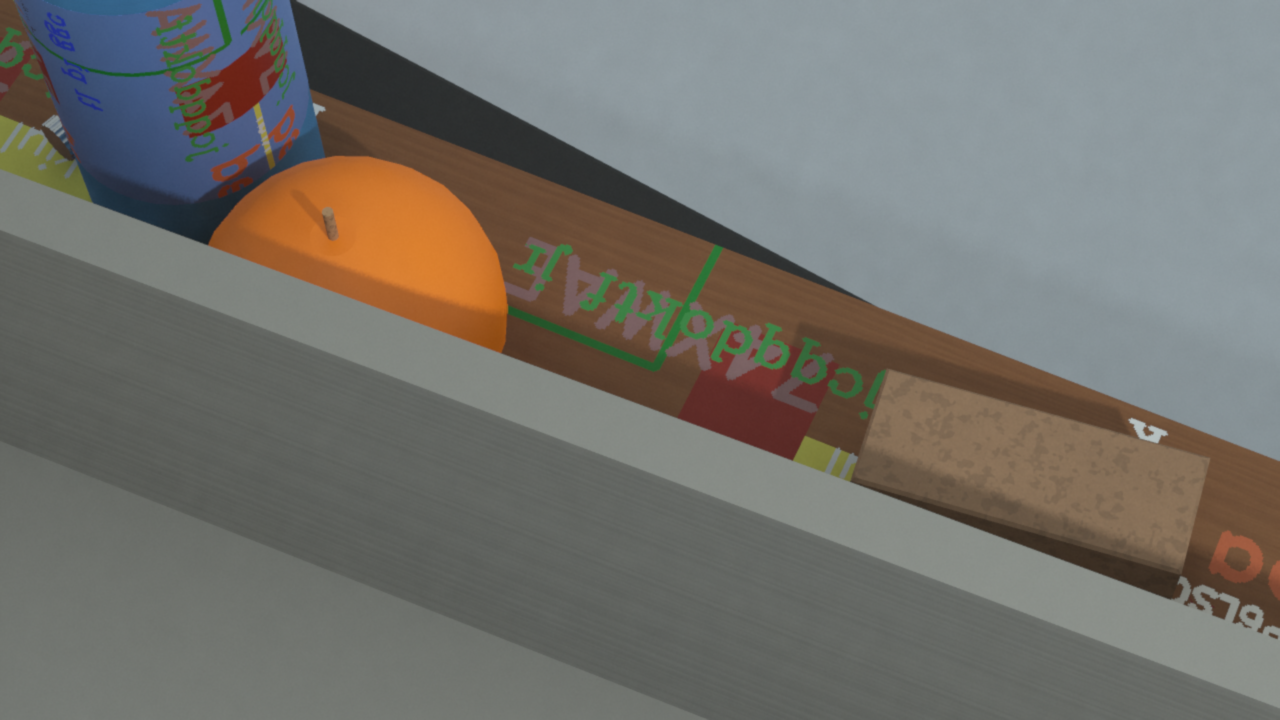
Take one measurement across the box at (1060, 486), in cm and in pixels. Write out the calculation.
Actual size ≈ 7.5 cm
Opposite edges: (869, 424), (1192, 529)
Size in pixels = √((1192 - 869)² + (529 - 424)²) = 340 px
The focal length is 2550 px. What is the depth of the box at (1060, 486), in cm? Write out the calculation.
Distance from the camera = focal length · actual size / size in pixels = 2550 · 7.5 / 340 = 56.2 cm
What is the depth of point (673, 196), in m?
1.691
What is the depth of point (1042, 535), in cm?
56.3
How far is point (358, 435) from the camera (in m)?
0.527
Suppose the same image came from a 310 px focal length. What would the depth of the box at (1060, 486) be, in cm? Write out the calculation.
Distance from the camera = focal length · actual size / size in pixels = 310 · 7.5 / 340 = 6.8 cm
